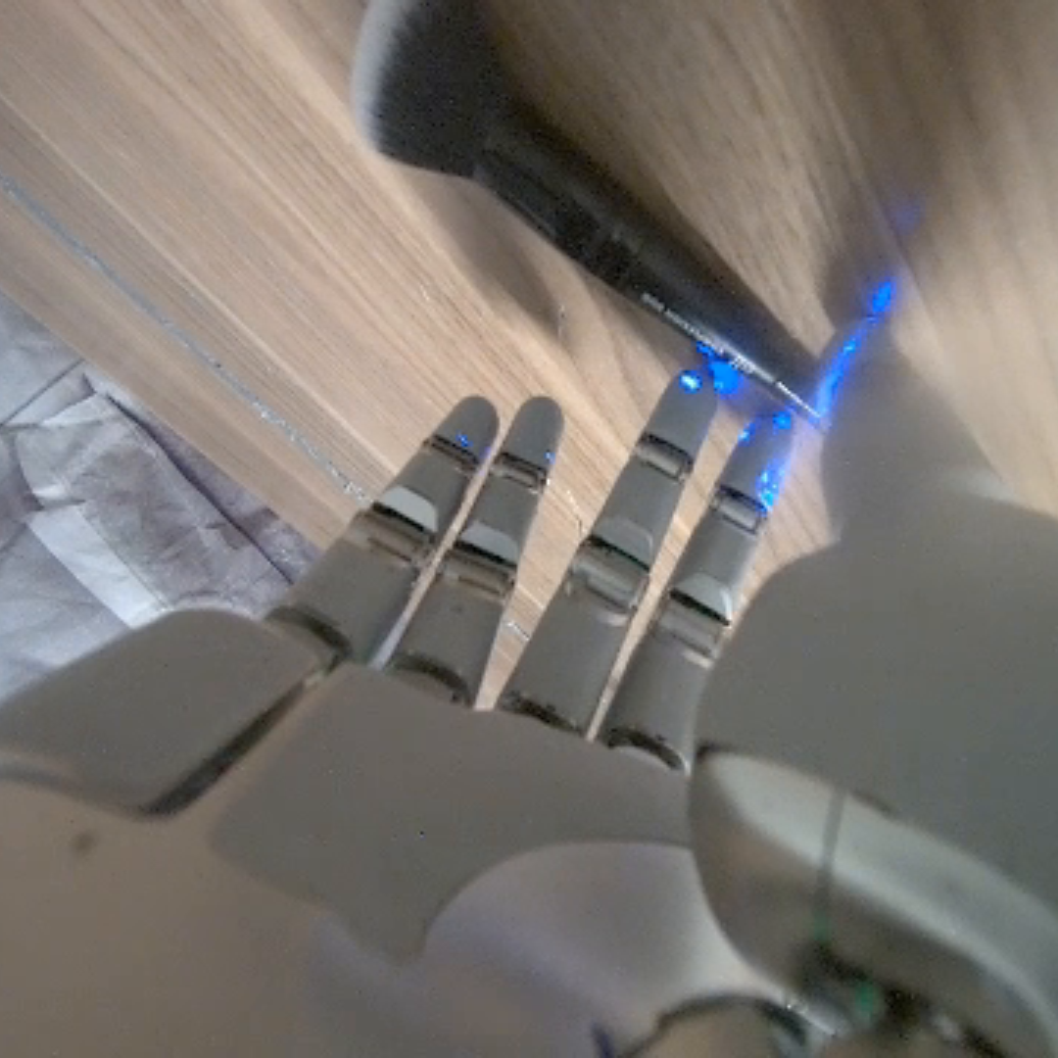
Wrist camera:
The brush handle — how long is it? 83 mm.
